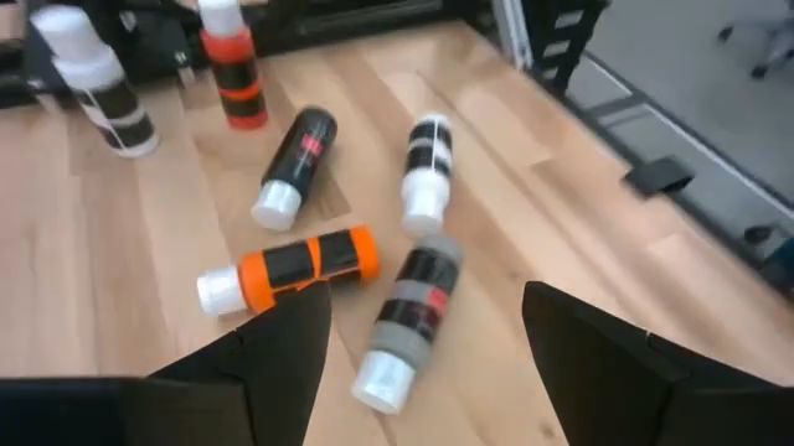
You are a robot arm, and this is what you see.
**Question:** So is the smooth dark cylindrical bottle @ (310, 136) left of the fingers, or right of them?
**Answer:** left

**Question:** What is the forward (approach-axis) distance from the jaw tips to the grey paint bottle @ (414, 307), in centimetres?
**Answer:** 8.7 centimetres

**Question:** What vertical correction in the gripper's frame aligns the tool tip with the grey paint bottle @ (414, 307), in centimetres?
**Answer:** down: 5.7 centimetres

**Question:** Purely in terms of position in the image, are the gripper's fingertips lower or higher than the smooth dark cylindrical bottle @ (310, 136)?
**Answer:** lower

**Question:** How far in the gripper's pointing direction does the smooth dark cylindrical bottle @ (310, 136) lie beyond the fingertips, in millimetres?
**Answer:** 194 millimetres

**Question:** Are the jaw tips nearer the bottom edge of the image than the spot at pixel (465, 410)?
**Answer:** no

